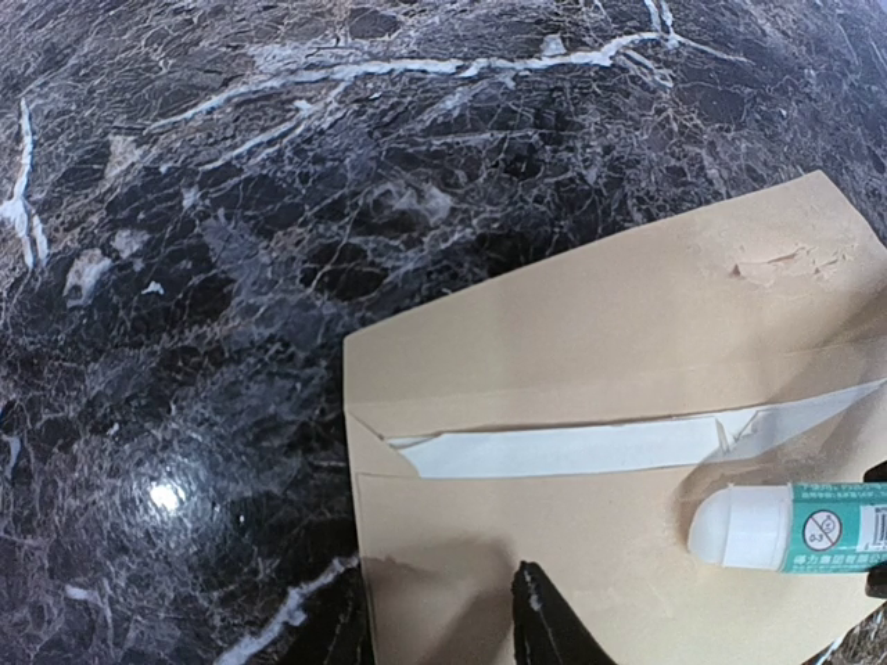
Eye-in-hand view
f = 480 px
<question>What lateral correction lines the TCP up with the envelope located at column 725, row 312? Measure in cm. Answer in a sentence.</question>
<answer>The side-to-side move that centers the gripper on the envelope located at column 725, row 312 is 7.8 centimetres to the right.</answer>
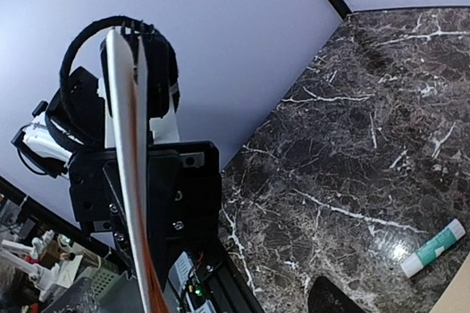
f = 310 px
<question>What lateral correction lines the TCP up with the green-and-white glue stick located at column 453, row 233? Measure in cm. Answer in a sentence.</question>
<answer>The side-to-side move that centers the gripper on the green-and-white glue stick located at column 453, row 233 is 29.0 centimetres to the right.</answer>
